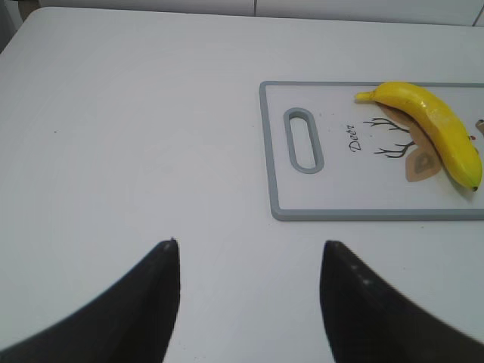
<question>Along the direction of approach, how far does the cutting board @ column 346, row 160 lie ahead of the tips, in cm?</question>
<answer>31.8 cm</answer>
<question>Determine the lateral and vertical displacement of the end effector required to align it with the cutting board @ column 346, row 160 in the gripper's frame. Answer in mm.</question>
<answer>118 mm to the right, 72 mm down</answer>
